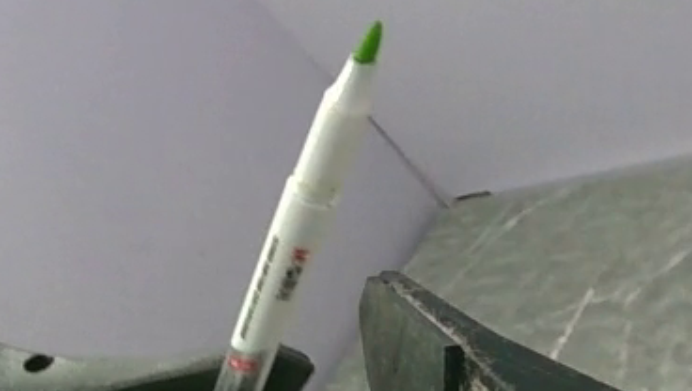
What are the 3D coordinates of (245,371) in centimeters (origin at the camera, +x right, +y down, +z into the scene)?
(-2.3, 3.9, 18.1)

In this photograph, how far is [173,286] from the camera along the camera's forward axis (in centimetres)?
83.7

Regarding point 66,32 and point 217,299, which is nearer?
point 66,32

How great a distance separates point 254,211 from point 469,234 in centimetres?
23.9

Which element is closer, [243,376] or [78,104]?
[243,376]

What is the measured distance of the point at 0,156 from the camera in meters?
0.749

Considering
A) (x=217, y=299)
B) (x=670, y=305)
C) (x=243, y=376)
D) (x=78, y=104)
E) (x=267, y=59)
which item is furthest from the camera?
(x=267, y=59)

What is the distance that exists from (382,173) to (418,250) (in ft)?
0.338

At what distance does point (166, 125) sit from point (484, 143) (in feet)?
1.158

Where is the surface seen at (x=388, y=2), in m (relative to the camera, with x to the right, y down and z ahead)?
(0.040, -0.198, 0.859)

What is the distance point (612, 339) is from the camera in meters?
0.678

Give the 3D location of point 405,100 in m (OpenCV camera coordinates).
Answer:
(0.063, -0.109, 0.960)

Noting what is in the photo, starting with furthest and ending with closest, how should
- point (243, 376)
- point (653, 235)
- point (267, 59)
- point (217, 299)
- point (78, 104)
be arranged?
1. point (267, 59)
2. point (217, 299)
3. point (78, 104)
4. point (653, 235)
5. point (243, 376)

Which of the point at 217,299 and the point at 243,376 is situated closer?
the point at 243,376

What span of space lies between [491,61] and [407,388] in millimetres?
756

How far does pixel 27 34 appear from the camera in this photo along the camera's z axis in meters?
0.781

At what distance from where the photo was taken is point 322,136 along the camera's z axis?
14.4 centimetres

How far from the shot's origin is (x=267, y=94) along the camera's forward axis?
94.0 centimetres

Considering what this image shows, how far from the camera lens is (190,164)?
869 millimetres

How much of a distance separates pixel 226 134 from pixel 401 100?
20.7cm

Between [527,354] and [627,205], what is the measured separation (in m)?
0.729

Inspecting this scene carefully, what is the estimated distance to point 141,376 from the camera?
206mm

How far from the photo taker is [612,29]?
2.467 ft
